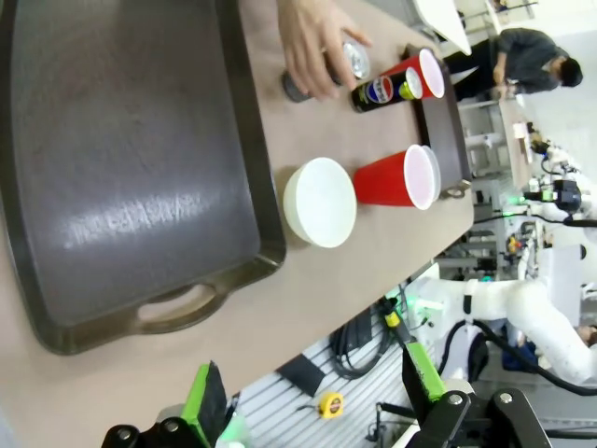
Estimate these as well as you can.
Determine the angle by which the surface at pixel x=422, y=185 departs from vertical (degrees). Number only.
72

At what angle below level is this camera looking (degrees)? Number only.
45

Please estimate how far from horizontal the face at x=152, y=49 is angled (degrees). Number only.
1

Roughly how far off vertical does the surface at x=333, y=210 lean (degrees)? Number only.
85

